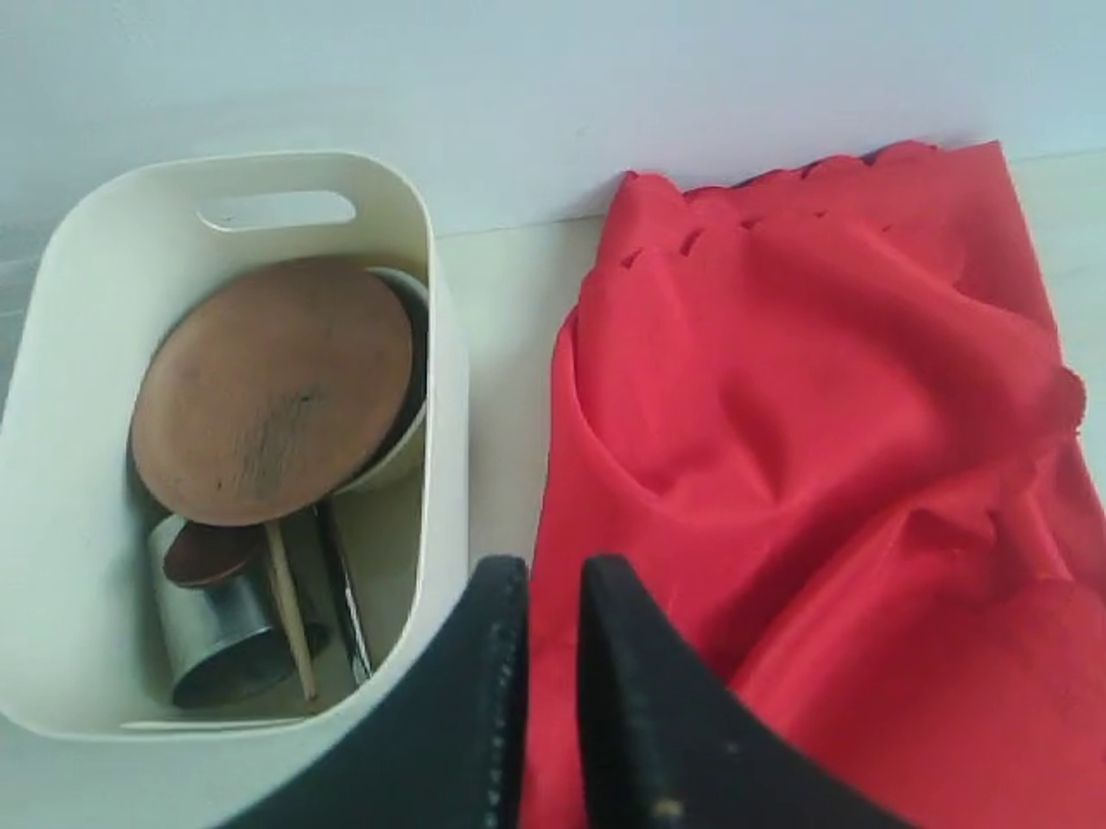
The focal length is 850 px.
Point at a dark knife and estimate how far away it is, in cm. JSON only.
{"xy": [343, 596], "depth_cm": 42.2}
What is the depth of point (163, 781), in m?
0.434
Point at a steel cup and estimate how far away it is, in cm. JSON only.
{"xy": [216, 641], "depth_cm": 37.4}
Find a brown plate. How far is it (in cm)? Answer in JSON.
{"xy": [273, 389], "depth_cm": 43.0}
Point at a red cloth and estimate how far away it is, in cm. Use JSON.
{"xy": [813, 434], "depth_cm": 41.8}
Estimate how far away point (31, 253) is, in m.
0.515
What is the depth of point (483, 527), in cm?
46.7
